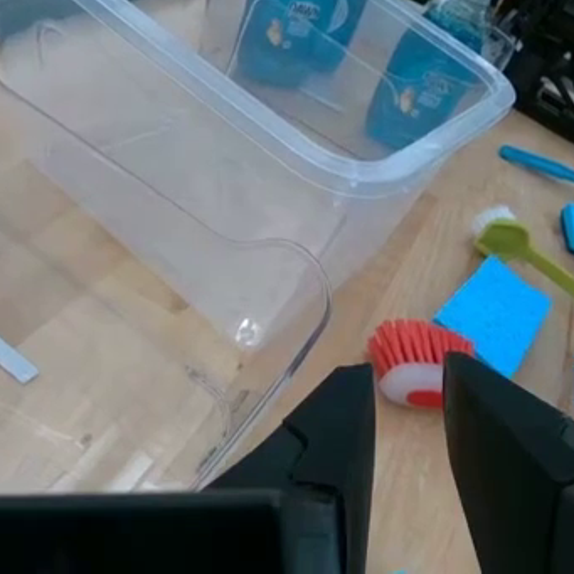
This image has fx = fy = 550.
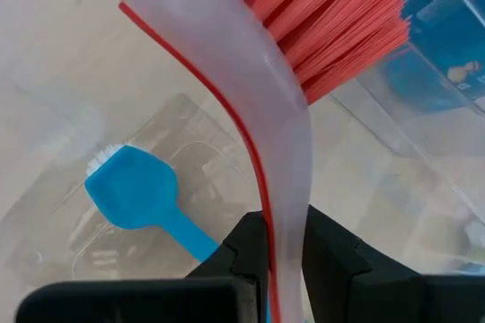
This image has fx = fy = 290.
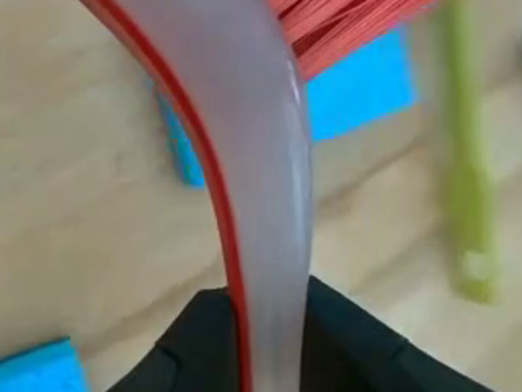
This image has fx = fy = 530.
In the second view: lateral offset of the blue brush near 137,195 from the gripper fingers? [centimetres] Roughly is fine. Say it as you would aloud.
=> Left by seven centimetres
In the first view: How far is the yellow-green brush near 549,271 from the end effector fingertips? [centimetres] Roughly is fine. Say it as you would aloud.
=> Thirty-eight centimetres
